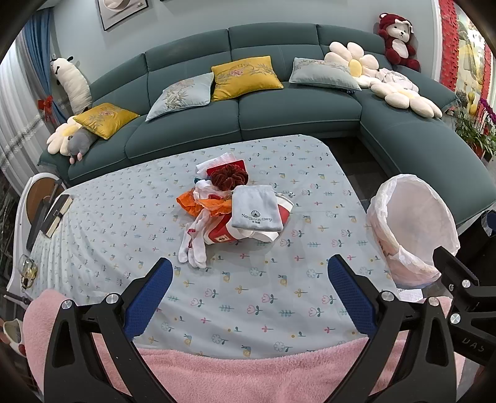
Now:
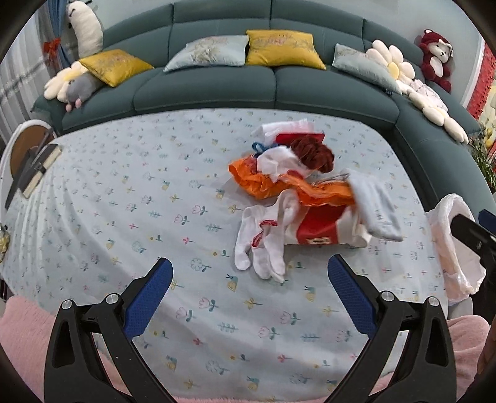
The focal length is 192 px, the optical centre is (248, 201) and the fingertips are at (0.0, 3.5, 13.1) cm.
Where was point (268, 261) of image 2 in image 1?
[194, 254]
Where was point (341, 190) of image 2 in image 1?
[227, 202]
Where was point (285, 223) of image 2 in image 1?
[199, 229]
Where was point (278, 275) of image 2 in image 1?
[199, 263]
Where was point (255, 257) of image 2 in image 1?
[190, 254]
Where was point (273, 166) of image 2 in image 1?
[196, 195]
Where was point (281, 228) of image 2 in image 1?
[201, 234]
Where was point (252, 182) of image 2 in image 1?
[191, 207]
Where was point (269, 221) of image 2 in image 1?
[190, 229]
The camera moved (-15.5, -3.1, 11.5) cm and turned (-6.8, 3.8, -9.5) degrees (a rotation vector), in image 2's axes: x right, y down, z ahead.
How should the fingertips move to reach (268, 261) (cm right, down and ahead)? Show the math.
Same point in image 1: (194, 254)
Lens distortion: too large to triangulate
Depth by eye ≈ 21.5 cm
Right of the camera ≈ 2.3 cm
Down from the camera ≈ 7.0 cm
Offset = (right, down, depth) - fingertips = (2.3, 7.0, 21.5) - (0.0, 3.5, 13.1) = (2.3, 3.5, 8.4) cm
Between the fingers? no
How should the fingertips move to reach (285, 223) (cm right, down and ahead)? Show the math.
Same point in image 1: (199, 229)
Lens distortion: small
With the camera's turn undone = (199, 229) rotated by (6.8, -3.8, 9.5) degrees = (184, 197)
Parallax in x = 184 - 285 = -101 px
Pixels from centre = 184 - 248 = -64 px
Depth = (focal length · move right - pixels from centre · move ahead) / parallax = (192 · (-15.5) - (-64) · 11.5) / (-101) = (-2976 - (-736)) / (-101) = -2240 / (-101) = 22.2 cm
Right of the camera = (x - centre x) · depth / focal length = (285 - 248) · 22.2 / 192 = 4.3 cm
Down from the camera = (y - centre y) · depth / focal length = (223 - 201) · 22.2 / 192 = 2.5 cm
Offset = (right, down, depth) - fingertips = (4.3, 2.5, 22.2) - (0.0, 3.5, 13.1) = (4.3, -1.0, 9.1) cm
Between the fingers? no
